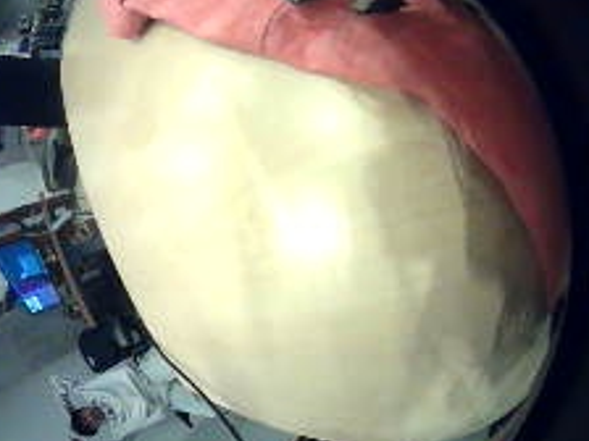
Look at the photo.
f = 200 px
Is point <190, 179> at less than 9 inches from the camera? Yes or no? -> Yes
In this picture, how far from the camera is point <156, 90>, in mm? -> I'd say 99 millimetres.
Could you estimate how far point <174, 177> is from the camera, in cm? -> Around 11.3 centimetres.
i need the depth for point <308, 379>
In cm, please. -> Point <308, 379> sits about 11.5 centimetres away.
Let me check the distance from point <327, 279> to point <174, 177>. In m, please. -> Around 0.112 metres.
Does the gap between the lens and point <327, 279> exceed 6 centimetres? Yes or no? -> Yes
